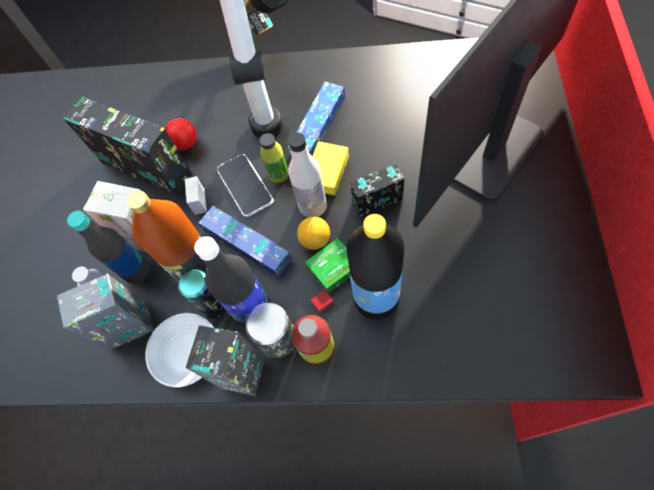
the can at 270,330 distance to camera: 853 millimeters
spatial distance the can at 270,330 to the box at 320,115: 523 millimeters
camera depth of the block at 322,301: 965 millimeters
the point at 498,0 distance to camera: 2170 millimeters
the block at 322,301 to the point at 498,0 straight line: 1834 millimeters
